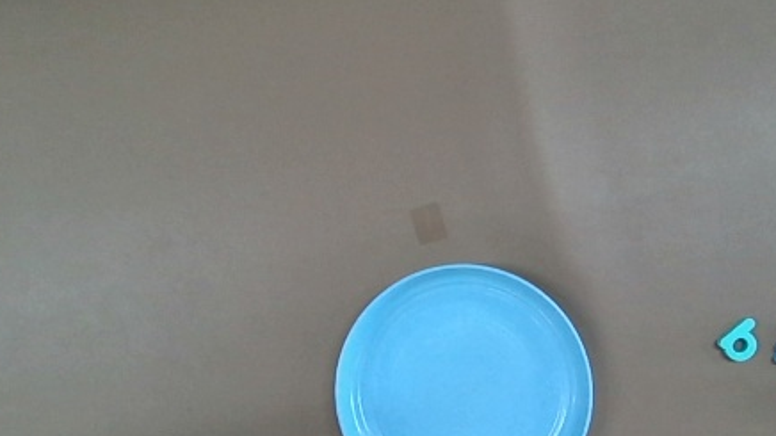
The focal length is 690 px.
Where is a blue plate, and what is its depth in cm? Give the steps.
Pixel: (461, 387)
Edge pixels: (335, 393), (591, 393)
Apparent size = 591 - 335 = 256 px
True size ≈ 19.7 cm
Distance = focal length × true size / apparent size = 690 × 19.7 / 256 = 53.1 cm
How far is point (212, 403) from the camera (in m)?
0.571
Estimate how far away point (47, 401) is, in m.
0.585
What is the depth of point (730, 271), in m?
0.532
